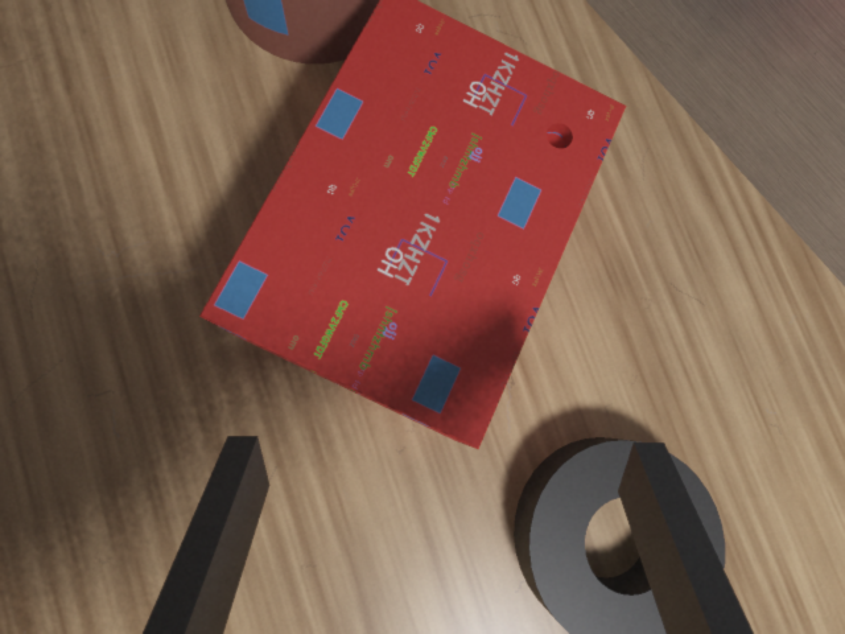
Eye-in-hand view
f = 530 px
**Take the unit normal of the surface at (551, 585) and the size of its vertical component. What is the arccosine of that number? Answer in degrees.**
0 degrees

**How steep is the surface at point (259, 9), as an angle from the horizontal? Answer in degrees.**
89 degrees

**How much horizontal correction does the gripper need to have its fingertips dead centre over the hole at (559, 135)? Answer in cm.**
11.2 centimeters

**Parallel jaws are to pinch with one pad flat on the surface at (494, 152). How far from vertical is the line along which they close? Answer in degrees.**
0 degrees

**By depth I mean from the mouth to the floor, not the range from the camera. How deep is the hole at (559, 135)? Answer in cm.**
0.7 centimeters

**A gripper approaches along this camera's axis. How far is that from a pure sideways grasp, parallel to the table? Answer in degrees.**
79 degrees

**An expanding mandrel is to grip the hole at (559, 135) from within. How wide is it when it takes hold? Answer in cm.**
0.9 centimeters

